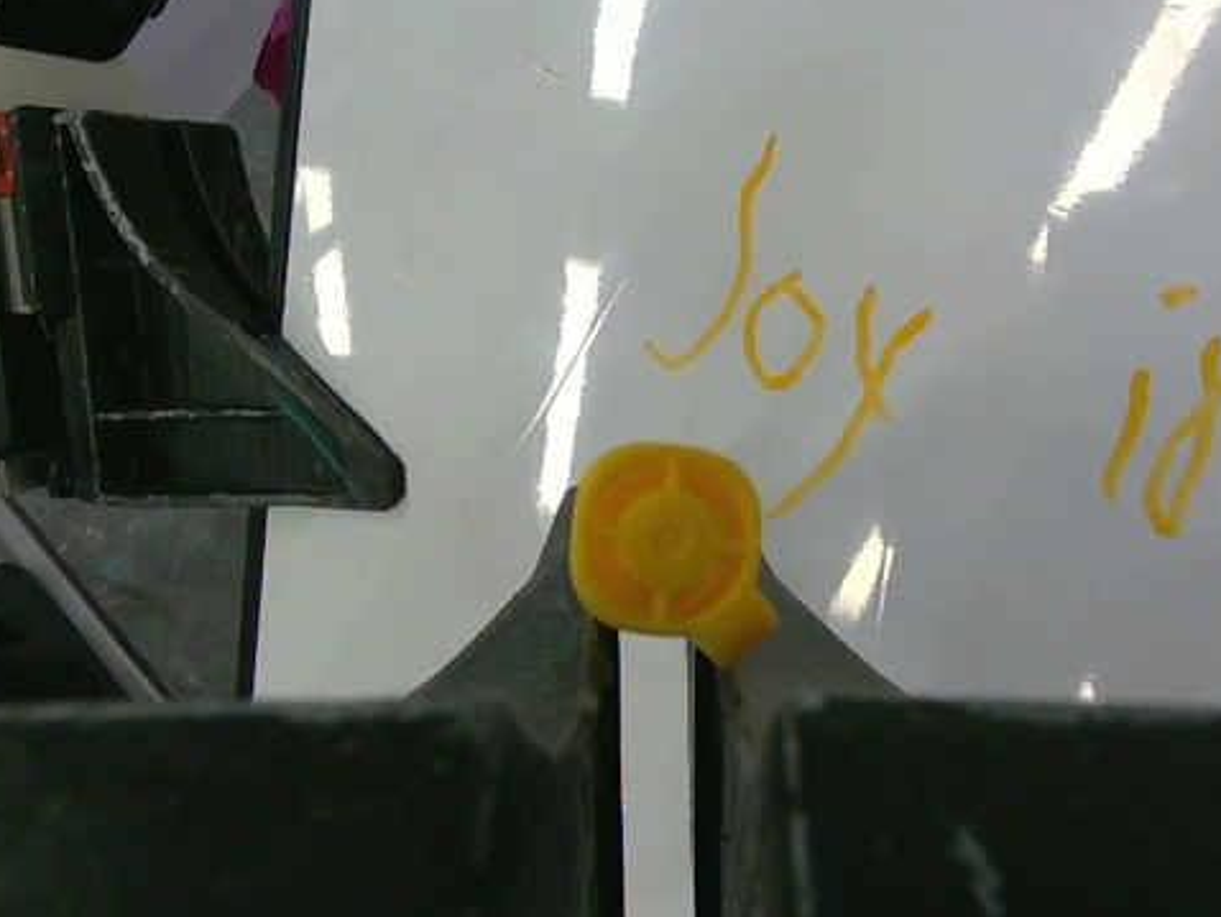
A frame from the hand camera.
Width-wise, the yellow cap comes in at 0.6 inches.
